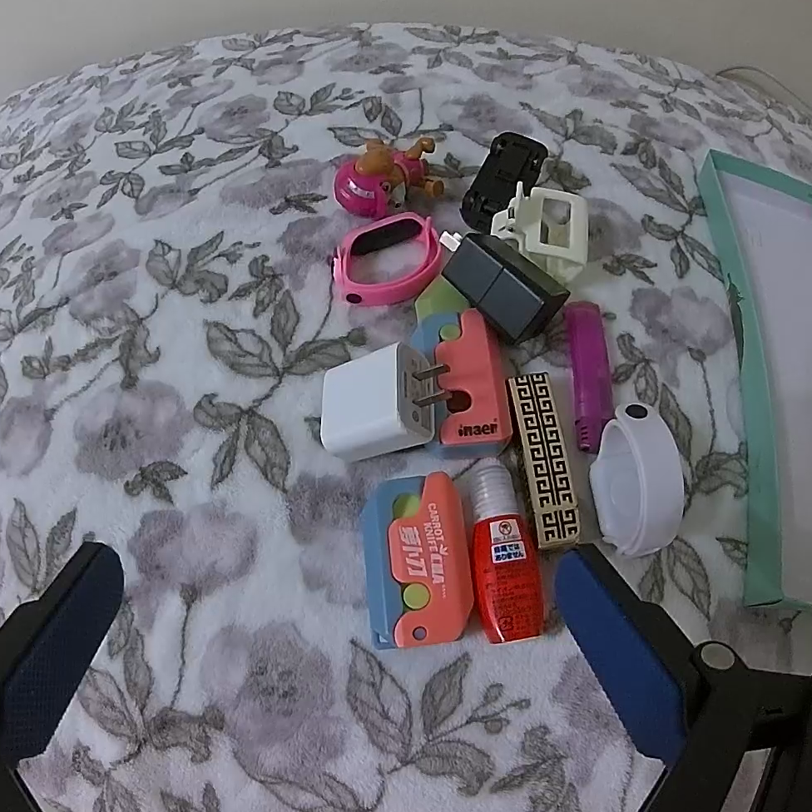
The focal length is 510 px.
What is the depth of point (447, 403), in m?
0.222
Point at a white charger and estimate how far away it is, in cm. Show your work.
Pixel: (373, 404)
Opposite edges: (321, 415), (437, 388)
Span in the image = √((437 - 321)² + (415 - 388)²) = 119 px
True span ≈ 5.2 cm
Distance from the camera = focal length · true span / span in the image = 510 · 5.2 / 119 = 22.3 cm
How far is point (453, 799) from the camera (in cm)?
16.0
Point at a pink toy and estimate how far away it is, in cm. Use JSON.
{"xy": [381, 184], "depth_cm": 26.8}
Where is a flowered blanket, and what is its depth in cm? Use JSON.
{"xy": [90, 346], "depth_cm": 29.5}
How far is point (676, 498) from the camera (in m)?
0.162
